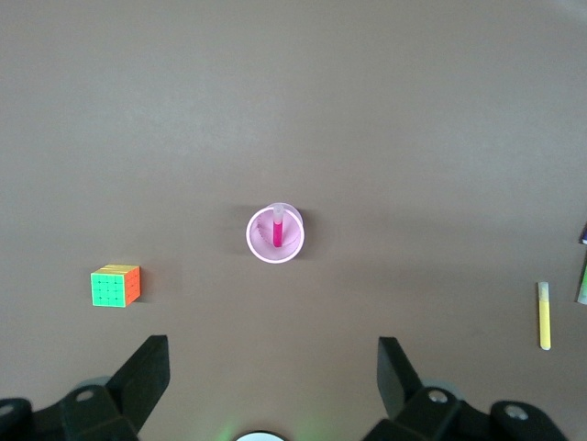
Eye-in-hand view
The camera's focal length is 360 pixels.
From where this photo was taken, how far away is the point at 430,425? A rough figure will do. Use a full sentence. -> The image puts the point at 430,425 at a depth of 9 cm.
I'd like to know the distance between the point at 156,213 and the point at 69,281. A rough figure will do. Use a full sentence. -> Measured point to point, the point at 156,213 and the point at 69,281 are 23 cm apart.
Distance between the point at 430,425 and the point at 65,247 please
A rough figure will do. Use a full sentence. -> The point at 430,425 and the point at 65,247 are 75 cm apart.
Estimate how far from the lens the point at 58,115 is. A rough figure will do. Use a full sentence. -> Relative to the camera, the point at 58,115 sits at a depth of 64 cm.
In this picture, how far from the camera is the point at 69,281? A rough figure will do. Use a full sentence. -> The point at 69,281 sits 69 cm from the camera.
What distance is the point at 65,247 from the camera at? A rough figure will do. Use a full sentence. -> Along the camera's viewing axis, the point at 65,247 is 67 cm out.
